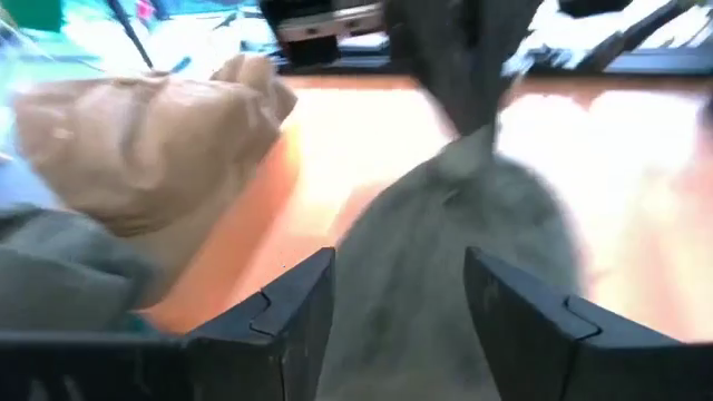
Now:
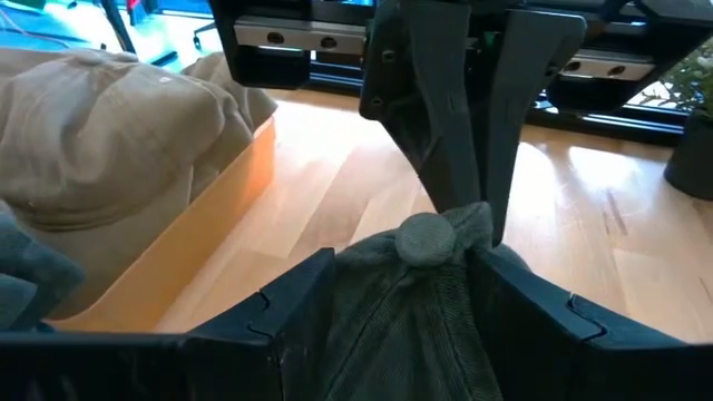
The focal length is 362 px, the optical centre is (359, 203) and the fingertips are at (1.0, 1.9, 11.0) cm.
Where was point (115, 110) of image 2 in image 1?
[161, 122]
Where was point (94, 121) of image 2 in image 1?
[146, 134]
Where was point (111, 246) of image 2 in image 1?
[177, 243]
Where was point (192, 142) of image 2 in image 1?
[231, 141]
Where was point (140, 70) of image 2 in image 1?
[175, 82]
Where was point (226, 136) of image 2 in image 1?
[259, 132]
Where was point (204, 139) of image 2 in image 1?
[241, 138]
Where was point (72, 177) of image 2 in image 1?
[136, 186]
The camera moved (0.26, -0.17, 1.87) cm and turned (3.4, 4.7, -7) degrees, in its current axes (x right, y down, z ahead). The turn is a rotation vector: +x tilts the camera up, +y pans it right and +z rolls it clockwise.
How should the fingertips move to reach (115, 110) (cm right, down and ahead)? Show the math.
In image 1: (161, 122)
Lens distortion: small, but there's too little parallax to triangulate reliably
Depth ≈ 24.2 cm
Right of the camera ≈ -16.6 cm
Down from the camera ≈ -6.3 cm
Offset = (right, down, depth) − fingertips = (-16.6, -6.3, 24.2) − (1.0, 1.9, 11.0) = (-17.6, -8.2, 13.2) cm
If I closed now, would that point be between the fingertips? no
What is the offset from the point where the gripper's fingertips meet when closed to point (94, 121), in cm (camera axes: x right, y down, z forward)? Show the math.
In image 1: (146, 134)
Lens distortion: small, but there's too little parallax to triangulate reliably
Depth ≈ 24.1 cm
Right of the camera ≈ -17.9 cm
Down from the camera ≈ -5.5 cm
Offset = (right, down, depth) − fingertips = (-17.9, -5.5, 24.1) − (1.0, 1.9, 11.0) = (-18.9, -7.4, 13.1) cm
If I closed now, would that point be between the fingertips? no
